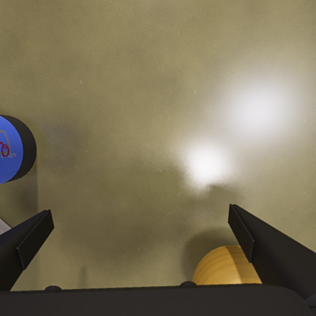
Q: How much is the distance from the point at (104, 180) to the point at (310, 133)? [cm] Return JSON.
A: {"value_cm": 15.1}
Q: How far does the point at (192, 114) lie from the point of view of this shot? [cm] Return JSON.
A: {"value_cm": 15.2}
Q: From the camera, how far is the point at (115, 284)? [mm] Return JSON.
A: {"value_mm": 169}
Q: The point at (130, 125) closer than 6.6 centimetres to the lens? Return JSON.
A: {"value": false}
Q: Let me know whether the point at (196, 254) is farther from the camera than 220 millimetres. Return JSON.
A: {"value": false}
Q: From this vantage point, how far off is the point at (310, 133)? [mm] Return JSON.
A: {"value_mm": 148}
